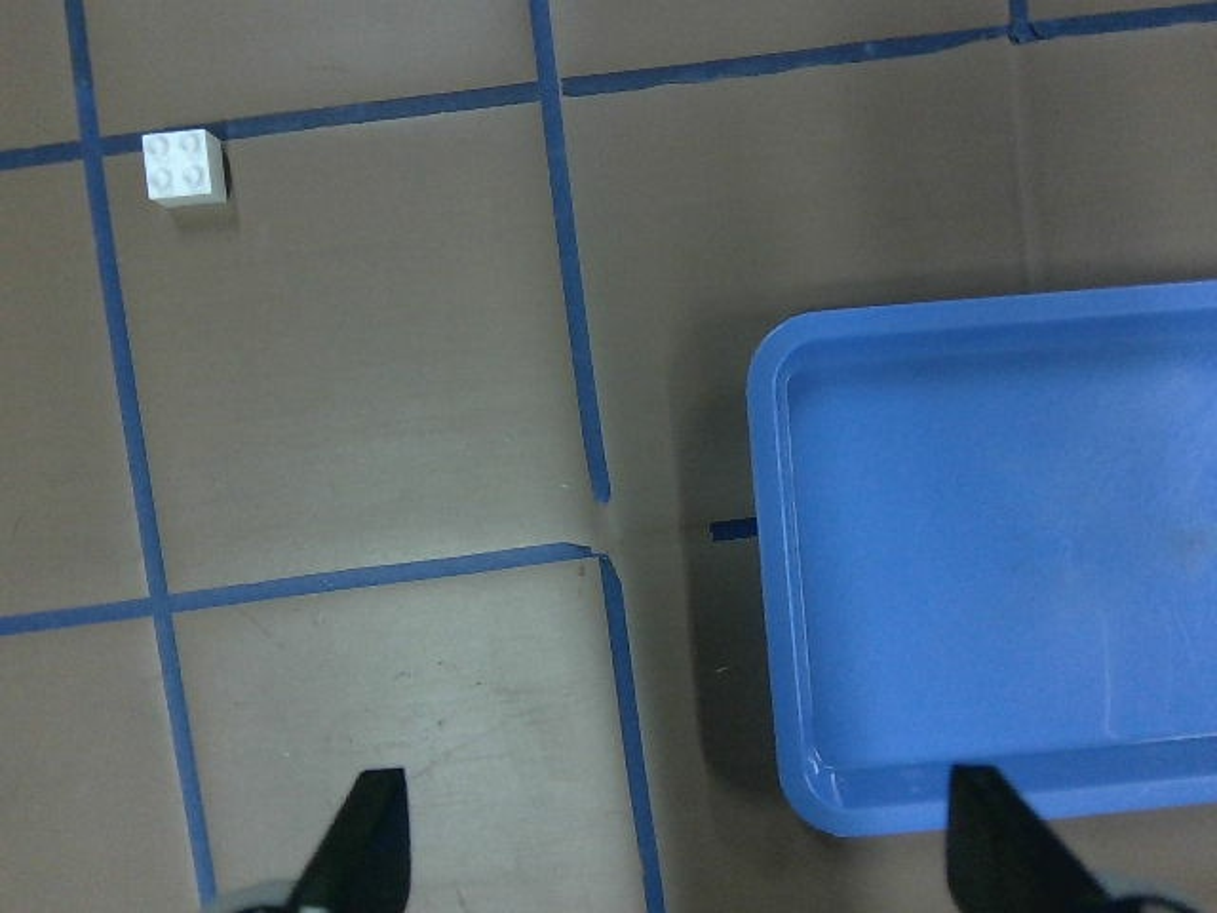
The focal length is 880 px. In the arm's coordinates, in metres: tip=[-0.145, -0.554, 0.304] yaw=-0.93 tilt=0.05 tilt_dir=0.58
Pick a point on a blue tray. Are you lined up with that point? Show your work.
Blue tray: at (985, 470)
Going straight down, the gripper lands at: (635, 537)
Error right in the picture ≈ 0.187 m
Error up in the picture ≈ 0.034 m
Picture right, in the arm's axes = (cos(yaw), sin(yaw)) = (cos(-0.93), sin(-0.93)) = (0.598, -0.802)
Picture up, in the arm's axes = (-sin(yaw), cos(yaw)) = (0.802, 0.598)
Move = error right × picture right + error up × picture up = 0.187 × (0.598, -0.802) + 0.034 × (0.802, 0.598) = (0.139, -0.130) m
Target = tip + move = (-0.145, -0.554) + (0.139, -0.130) = (-0.006, -0.684) m
Distance to move = √(0.139² + (-0.130)²) = 0.190 m
Lined up (within 0.02 m)? 0.190 ≥ 0.02, so no
